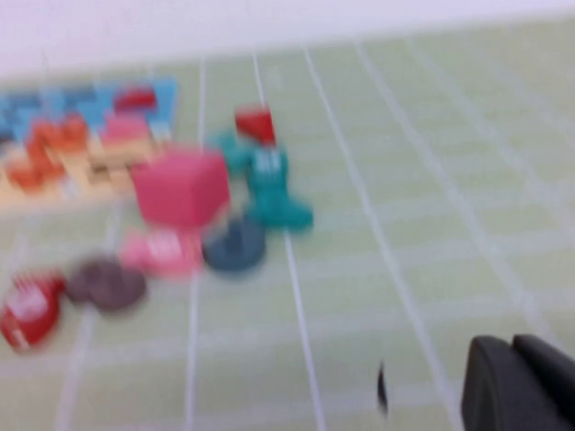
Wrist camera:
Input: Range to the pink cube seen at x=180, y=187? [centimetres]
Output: About 29.4 cm from the camera.
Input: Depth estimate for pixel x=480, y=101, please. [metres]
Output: Around 0.436 m.
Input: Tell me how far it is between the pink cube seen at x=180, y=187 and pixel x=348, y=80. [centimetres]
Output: About 23.8 cm.
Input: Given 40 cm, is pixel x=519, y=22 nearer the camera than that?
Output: No
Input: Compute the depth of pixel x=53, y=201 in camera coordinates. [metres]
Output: The depth is 0.346 m.
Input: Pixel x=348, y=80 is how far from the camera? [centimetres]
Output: I'd estimate 48.0 cm.
